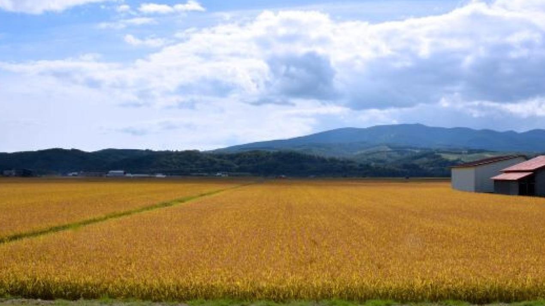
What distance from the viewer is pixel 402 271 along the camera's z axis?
1365cm

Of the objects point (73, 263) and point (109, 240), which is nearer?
point (73, 263)

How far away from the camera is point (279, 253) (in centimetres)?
1714

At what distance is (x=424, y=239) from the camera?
20.5 m

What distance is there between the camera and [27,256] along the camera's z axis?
16240 mm

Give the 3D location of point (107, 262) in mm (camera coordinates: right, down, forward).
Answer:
(-4617, 3078, 15089)

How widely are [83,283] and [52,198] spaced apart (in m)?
38.8

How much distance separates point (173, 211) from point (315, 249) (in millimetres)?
18507

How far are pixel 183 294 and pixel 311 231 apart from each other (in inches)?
492

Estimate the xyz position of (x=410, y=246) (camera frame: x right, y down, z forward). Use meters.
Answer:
(4.75, 3.22, 18.50)

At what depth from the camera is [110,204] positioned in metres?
41.4

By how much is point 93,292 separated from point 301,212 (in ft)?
75.9

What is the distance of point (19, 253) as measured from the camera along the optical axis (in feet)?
55.4

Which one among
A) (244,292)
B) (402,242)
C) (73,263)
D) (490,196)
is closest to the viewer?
(244,292)

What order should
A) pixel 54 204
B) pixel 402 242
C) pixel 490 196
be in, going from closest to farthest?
pixel 402 242
pixel 54 204
pixel 490 196

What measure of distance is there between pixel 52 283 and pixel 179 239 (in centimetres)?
770

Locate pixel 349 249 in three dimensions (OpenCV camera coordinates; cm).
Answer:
(255, 322, 1798)

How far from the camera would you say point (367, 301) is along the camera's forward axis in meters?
11.6

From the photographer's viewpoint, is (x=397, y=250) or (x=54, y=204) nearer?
(x=397, y=250)

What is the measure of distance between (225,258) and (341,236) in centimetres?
723

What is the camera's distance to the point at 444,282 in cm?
1251

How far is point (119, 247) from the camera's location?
18.3 metres
